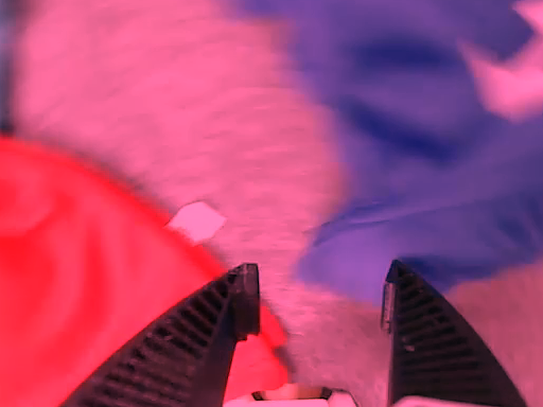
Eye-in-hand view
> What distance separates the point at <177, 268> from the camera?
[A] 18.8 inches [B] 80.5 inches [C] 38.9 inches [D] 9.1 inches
[D]
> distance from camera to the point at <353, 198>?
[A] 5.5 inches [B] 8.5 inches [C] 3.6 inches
[B]
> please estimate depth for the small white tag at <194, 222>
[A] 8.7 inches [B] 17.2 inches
[A]
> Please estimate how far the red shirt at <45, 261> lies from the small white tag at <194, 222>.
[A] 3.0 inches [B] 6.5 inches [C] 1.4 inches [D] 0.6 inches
[A]
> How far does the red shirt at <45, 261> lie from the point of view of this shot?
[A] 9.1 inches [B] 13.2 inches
[A]
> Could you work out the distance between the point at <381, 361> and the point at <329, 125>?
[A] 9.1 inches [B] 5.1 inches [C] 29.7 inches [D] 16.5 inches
[B]
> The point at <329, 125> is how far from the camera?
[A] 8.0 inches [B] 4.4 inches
[A]
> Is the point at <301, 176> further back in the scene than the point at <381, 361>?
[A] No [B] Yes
[A]
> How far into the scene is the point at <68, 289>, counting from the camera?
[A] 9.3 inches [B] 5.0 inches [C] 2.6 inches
[A]
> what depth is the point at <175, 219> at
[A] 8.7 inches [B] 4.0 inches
[A]
